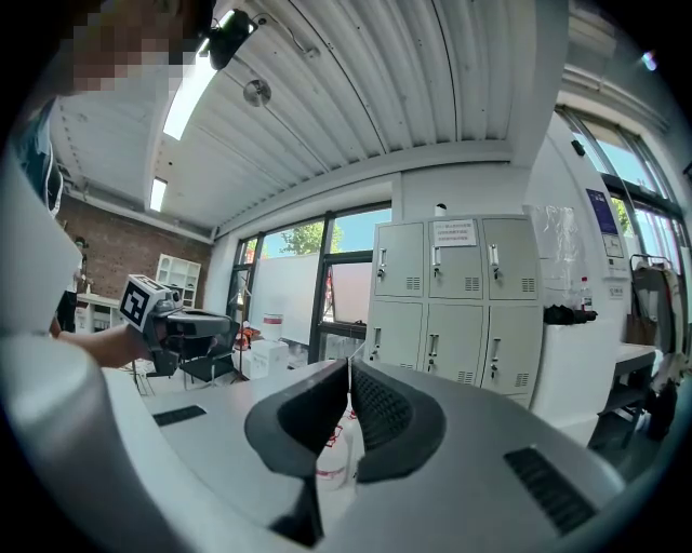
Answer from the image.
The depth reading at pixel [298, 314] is 2.21 m.
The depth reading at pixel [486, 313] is 0.64 m.
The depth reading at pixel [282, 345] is 1.66 m.
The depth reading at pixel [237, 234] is 3.25 m.
